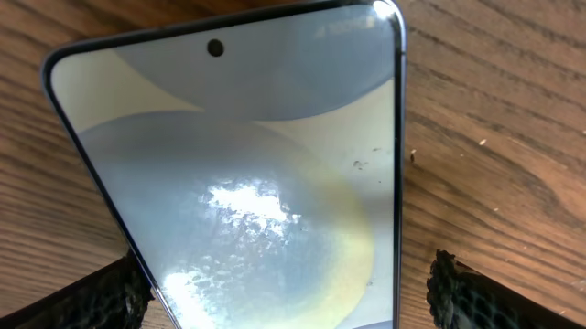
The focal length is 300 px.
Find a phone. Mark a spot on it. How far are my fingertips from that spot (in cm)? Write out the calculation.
Where the fingertips would meet: pixel (290, 270), depth ≈ 9.5 cm
Phone: pixel (231, 113), depth ≈ 6.8 cm
Forward = object depth − fingertip depth = 6.8 − 9.5 = -2.7 cm
Right of the fingertips ≈ -1.3 cm
Down from the fingertips ≈ -4.6 cm
Straight-line distance = √(forward² + right² + down²) = √((-2.7)² + (-1.3)² + (-4.6)²) = 5.5 cm
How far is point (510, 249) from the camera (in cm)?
10.3
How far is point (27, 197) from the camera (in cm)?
8.3
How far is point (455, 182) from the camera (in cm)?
8.8
